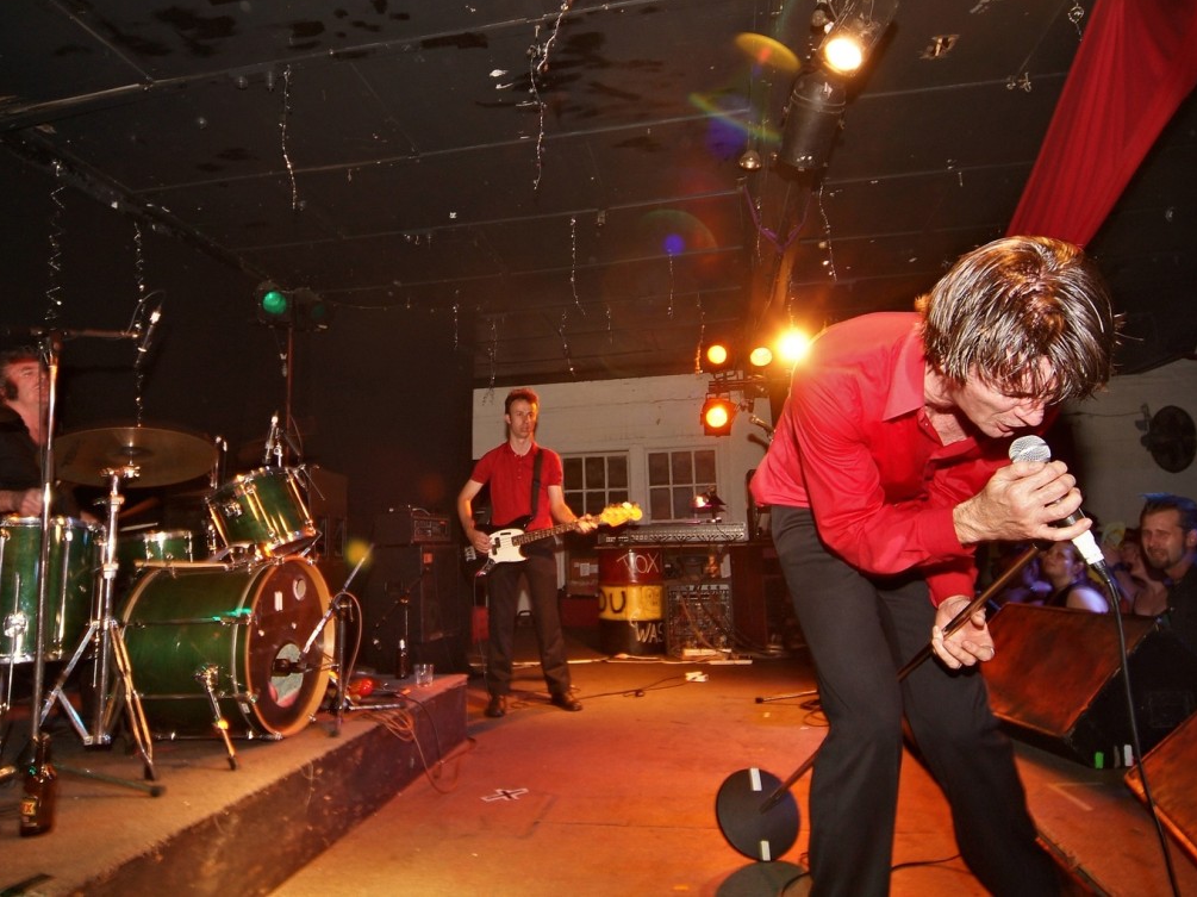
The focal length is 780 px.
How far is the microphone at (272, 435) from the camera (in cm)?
477.0
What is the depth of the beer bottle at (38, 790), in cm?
223.2
